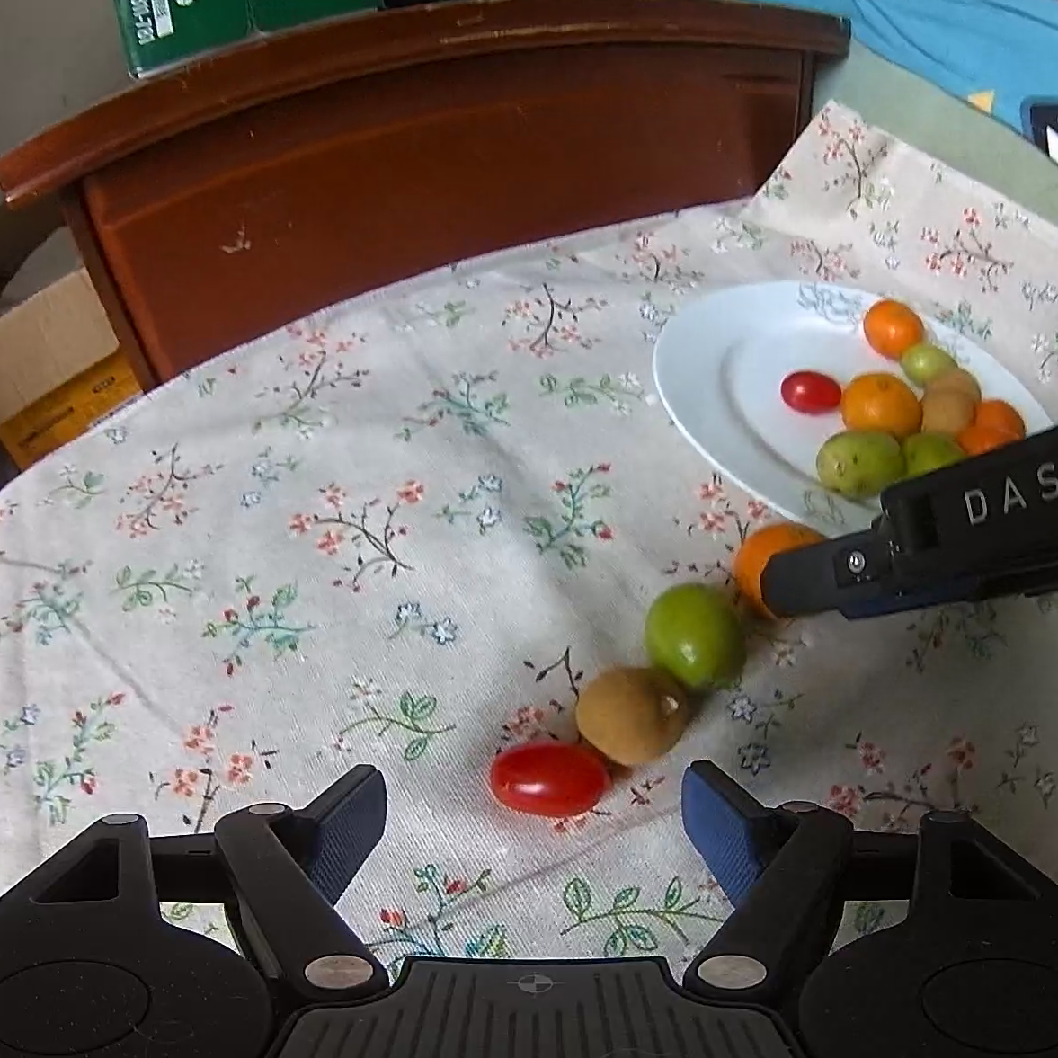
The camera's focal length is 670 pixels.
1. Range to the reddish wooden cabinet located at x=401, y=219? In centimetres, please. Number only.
30.3
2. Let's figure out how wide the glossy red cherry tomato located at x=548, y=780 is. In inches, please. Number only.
0.8
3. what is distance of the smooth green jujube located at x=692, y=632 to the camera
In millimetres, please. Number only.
185
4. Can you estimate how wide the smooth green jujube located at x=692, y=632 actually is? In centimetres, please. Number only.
3.0
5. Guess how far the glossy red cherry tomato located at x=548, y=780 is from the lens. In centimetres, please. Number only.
17.1
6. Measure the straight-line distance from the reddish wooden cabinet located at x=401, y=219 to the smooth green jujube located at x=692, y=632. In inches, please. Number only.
10.5
